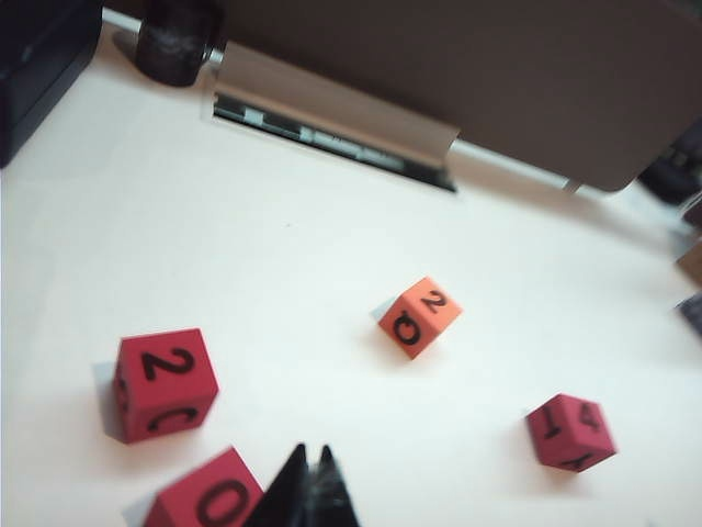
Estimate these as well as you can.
Vertical direction only, in the image: which way is the pinkish-red block seen at column 572, row 438 from the orange block seen at column 422, row 312, up or down?
down
Would getting the red block seen at column 165, row 384 to the orange block seen at column 422, row 312 involve moving it closer to the camera or farther from the camera?
farther
Which horizontal direction does the pinkish-red block seen at column 572, row 438 take toward the red block seen at column 165, row 384 in this image, right or left?
left
